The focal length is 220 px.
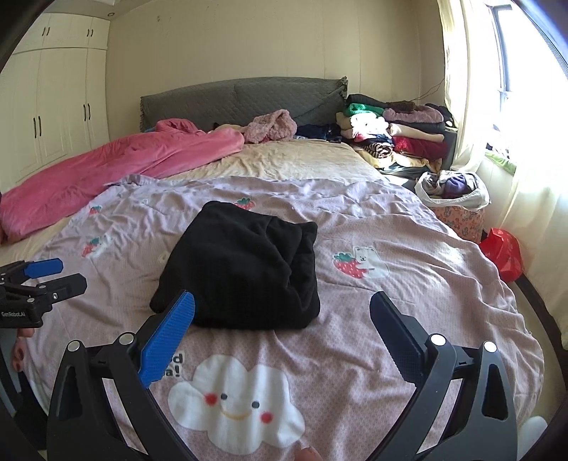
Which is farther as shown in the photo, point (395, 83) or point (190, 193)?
point (395, 83)

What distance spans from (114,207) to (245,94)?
1767 mm

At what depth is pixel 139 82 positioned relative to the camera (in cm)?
172.4

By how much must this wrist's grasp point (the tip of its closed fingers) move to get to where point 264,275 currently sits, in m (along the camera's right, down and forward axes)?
(-0.021, 0.010, 0.104)

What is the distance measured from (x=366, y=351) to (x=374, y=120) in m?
1.72

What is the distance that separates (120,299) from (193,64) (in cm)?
254.5

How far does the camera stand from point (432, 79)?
1.49 metres

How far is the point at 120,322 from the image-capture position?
219mm

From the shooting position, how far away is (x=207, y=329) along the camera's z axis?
237 mm

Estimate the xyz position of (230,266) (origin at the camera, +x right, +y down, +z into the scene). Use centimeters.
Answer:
(-6.0, 3.9, 24.9)

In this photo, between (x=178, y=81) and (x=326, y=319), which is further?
(x=178, y=81)

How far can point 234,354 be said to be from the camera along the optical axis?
209 mm

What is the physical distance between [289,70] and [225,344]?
7.928 ft

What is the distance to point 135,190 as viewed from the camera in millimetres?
642

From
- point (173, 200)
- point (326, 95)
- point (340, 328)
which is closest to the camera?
point (340, 328)

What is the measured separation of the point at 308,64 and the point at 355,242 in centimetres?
224.9

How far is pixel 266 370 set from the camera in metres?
0.19

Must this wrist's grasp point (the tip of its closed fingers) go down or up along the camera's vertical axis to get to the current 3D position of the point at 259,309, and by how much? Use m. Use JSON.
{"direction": "down", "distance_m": 0.046}

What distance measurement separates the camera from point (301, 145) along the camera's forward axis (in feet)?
4.61

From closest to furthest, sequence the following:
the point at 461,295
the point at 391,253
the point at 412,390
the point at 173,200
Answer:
1. the point at 412,390
2. the point at 461,295
3. the point at 391,253
4. the point at 173,200

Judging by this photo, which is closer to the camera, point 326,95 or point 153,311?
point 153,311

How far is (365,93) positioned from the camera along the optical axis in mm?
1899

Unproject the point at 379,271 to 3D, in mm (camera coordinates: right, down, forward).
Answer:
(156, 63, 322)

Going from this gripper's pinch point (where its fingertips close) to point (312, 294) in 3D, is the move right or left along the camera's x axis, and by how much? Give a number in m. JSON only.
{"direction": "right", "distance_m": 0.033}

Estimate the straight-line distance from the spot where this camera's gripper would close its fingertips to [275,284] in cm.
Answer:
9.2

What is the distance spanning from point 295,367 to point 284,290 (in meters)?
0.09

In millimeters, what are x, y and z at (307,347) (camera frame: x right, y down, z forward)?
(28, 127, 215)
